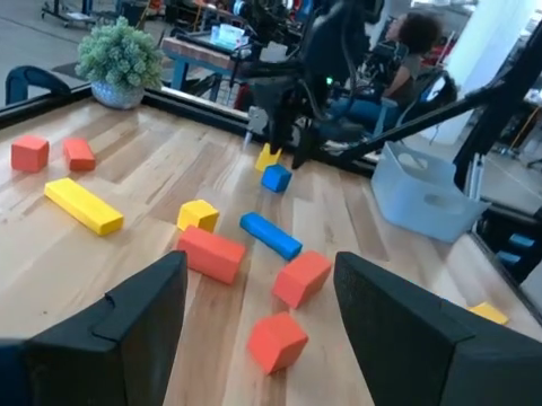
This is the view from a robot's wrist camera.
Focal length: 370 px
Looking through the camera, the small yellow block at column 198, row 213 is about 15.4 inches away.
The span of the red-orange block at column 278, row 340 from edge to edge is 1.6 inches.
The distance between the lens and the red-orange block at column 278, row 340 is 10.6 inches.
